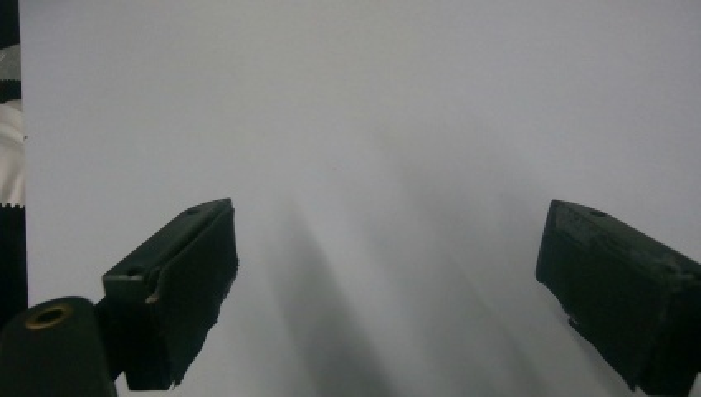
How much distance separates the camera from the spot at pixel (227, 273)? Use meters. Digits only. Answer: 0.088
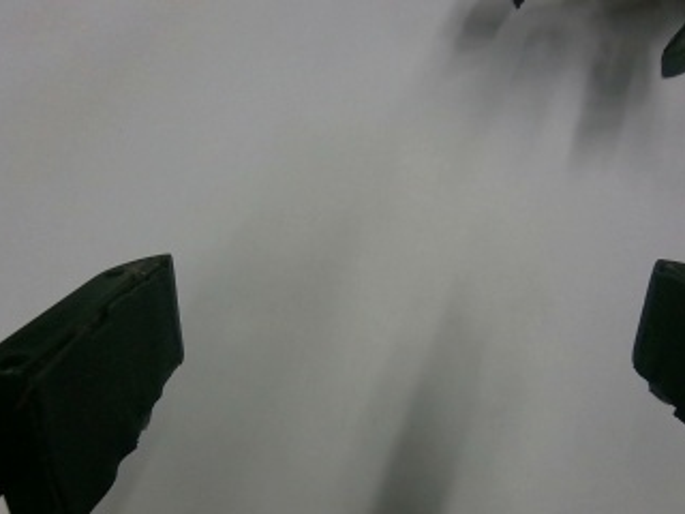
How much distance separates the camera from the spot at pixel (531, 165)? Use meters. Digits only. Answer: 0.224
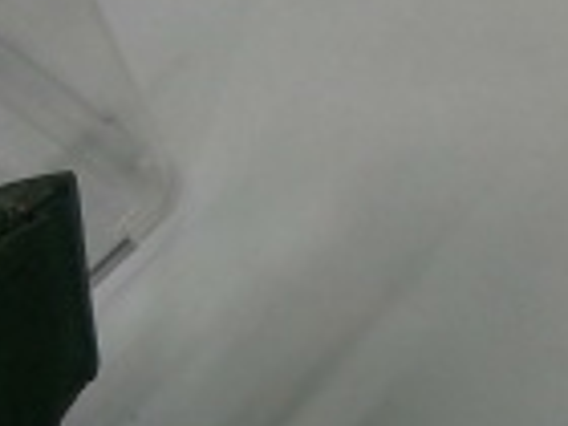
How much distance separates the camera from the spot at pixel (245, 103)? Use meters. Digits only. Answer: 0.166
